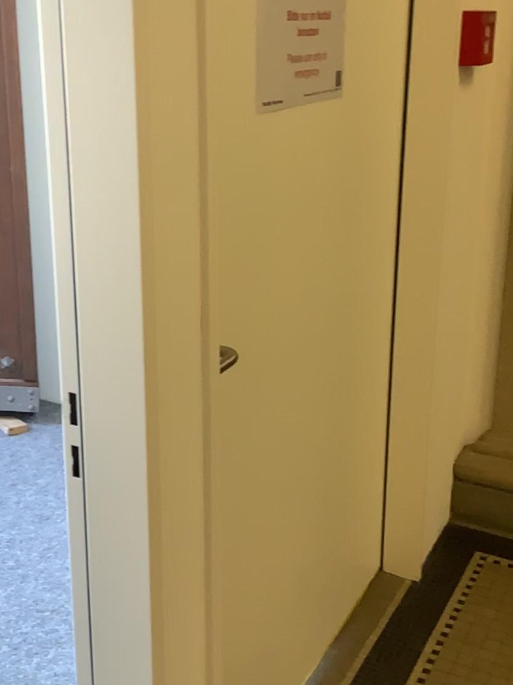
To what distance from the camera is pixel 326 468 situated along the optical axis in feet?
7.78

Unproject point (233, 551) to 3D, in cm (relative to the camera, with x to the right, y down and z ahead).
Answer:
(-4, 40, 193)

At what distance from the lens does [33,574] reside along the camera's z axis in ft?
9.22

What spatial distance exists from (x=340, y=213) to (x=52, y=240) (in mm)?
983

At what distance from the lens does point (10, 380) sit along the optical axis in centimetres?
369

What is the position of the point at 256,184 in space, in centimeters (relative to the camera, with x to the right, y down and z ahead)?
(0, -28, 176)

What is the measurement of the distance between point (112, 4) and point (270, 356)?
0.94m

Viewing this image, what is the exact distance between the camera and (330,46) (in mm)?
1968

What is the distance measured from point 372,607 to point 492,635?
1.04 feet

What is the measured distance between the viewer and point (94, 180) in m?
1.22

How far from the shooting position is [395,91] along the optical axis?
7.64ft

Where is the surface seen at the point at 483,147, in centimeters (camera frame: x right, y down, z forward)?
(66, -57, 284)

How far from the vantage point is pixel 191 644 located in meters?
1.57

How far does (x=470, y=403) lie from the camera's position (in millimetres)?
3146

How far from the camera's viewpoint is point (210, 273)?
148 cm
